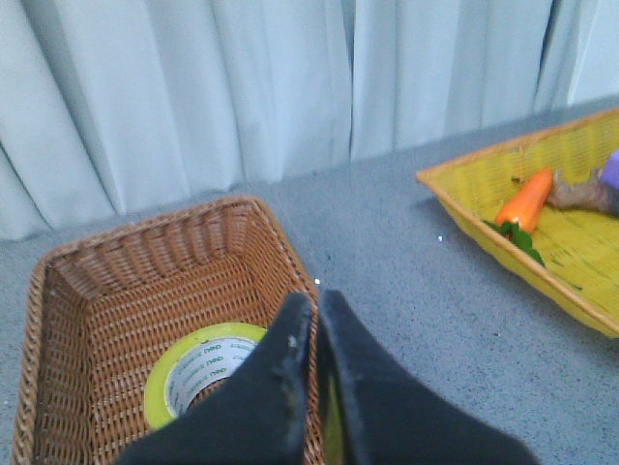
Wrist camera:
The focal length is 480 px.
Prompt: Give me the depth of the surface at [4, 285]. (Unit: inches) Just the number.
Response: 21.6

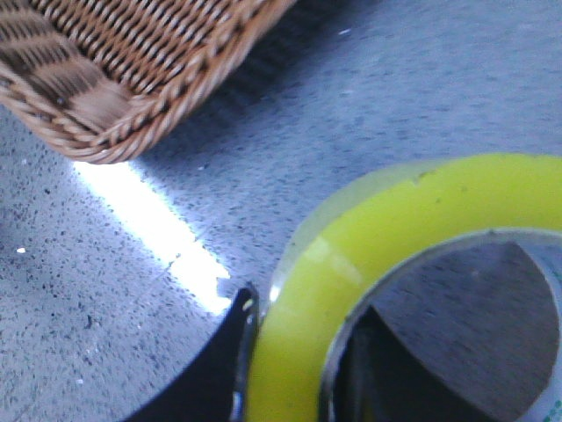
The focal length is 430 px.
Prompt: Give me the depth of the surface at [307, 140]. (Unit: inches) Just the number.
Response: 9.8

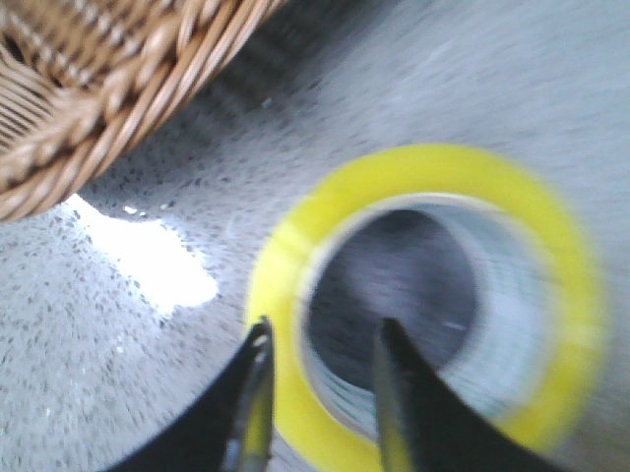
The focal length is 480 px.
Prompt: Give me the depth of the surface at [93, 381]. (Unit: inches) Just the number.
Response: 7.3

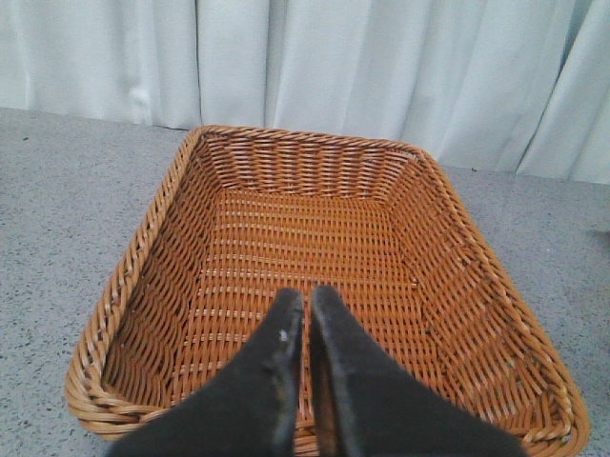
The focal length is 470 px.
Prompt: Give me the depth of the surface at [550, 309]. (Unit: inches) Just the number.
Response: 15.7

